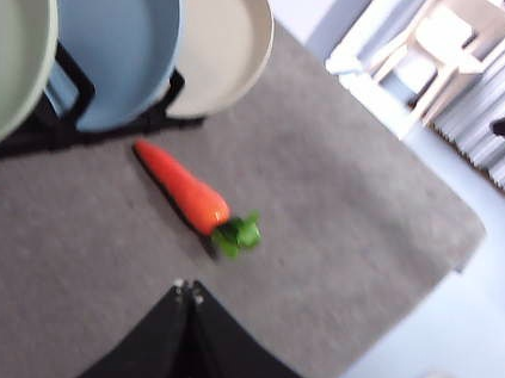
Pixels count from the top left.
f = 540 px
What forward distance along the tool axis separates the fingertips from the rack seen at x=69, y=123 in millimeters? Answer: 415 mm
Which direction, left or right, aligns the end effector with the rack seen at x=69, y=123? Answer: left
